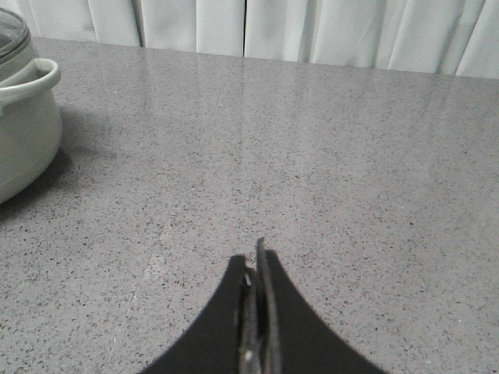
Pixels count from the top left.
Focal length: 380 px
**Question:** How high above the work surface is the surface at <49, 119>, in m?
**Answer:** 0.067 meters

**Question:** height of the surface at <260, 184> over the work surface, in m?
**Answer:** 0.000 meters

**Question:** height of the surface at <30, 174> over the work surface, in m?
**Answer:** 0.033 meters

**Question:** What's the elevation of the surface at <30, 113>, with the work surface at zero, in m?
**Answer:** 0.088 meters

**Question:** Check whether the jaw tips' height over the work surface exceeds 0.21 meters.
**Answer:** No

